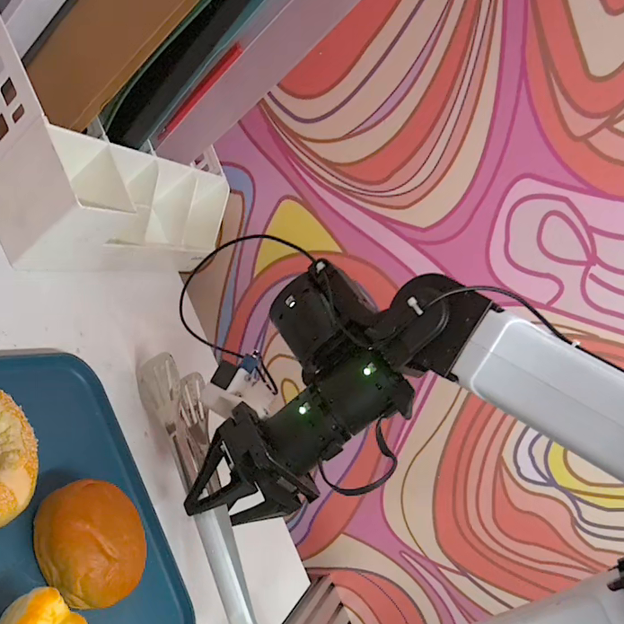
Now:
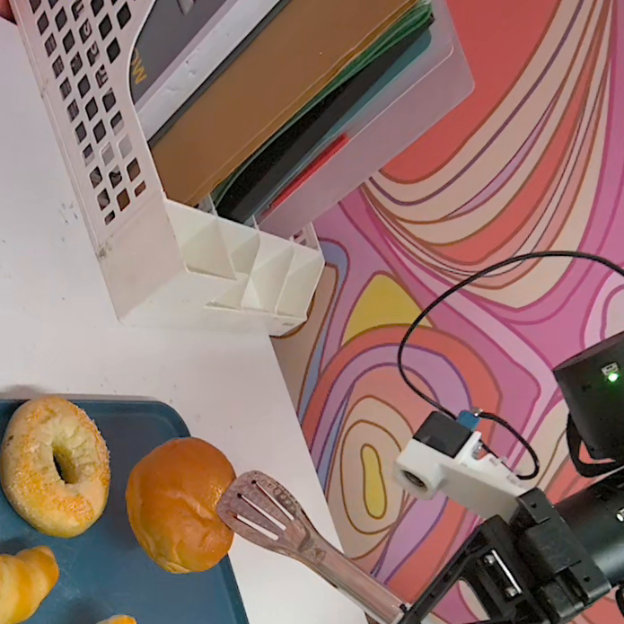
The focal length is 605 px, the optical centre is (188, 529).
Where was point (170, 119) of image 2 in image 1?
[44, 31]
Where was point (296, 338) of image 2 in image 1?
[207, 272]
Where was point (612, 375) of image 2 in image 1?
moved
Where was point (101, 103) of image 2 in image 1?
out of view
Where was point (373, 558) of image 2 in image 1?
hidden
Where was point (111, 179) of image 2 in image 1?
out of view
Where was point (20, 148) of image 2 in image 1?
out of view
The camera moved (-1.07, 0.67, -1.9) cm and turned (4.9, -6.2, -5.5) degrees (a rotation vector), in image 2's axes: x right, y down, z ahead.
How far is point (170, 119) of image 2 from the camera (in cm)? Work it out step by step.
Same point in image 1: (44, 31)
Lens distortion: small, but non-square pixels can throw off triangulation
Depth by eye ~ 53.8 cm
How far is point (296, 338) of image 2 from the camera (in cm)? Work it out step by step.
Same point in image 1: (207, 272)
Lens distortion: small, but non-square pixels can throw off triangulation
Depth by eye ~ 83.5 cm
